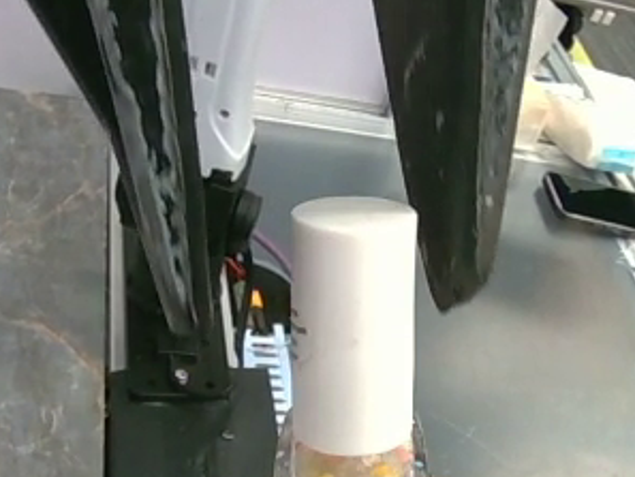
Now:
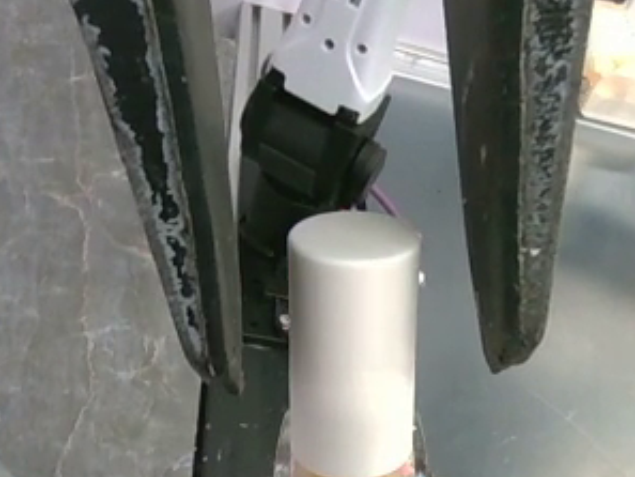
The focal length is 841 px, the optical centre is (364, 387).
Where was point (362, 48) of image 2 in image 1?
[224, 113]
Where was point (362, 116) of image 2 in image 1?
[235, 174]
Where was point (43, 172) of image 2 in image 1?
out of view
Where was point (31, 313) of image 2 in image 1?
out of view
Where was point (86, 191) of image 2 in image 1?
out of view
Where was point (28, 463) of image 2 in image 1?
out of view
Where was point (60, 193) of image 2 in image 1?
out of view
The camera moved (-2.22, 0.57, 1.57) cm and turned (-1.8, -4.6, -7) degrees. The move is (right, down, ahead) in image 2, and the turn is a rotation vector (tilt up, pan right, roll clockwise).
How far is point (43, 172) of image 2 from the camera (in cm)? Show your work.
In image 1: out of view, so can't triangulate
Estimated depth ~ 59.1 cm
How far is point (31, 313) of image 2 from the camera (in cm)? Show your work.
In image 1: out of view, so can't triangulate
Estimated depth ~ 52.0 cm
